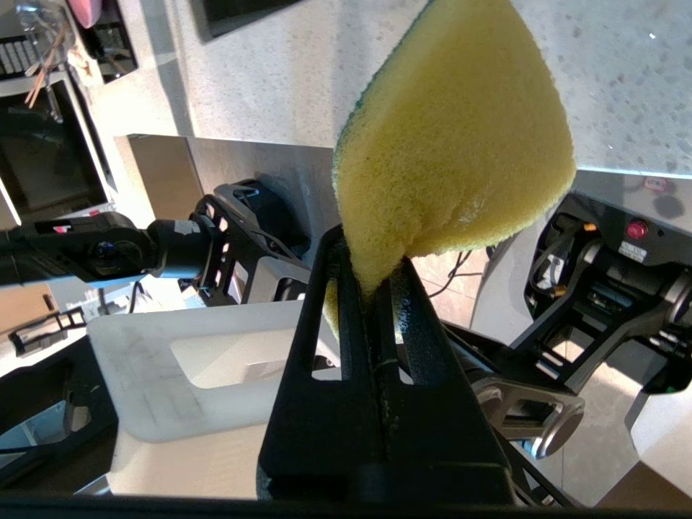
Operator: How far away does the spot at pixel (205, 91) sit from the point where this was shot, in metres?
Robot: 0.518 metres
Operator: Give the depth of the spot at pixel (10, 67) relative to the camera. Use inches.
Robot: 45.7 inches
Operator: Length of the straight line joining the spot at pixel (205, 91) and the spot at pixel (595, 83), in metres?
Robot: 0.442 metres
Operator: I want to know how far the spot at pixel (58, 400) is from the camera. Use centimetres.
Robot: 33.2 centimetres
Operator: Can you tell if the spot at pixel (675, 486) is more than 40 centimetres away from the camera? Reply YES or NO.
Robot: YES
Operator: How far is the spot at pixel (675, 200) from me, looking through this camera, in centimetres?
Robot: 76.2 centimetres
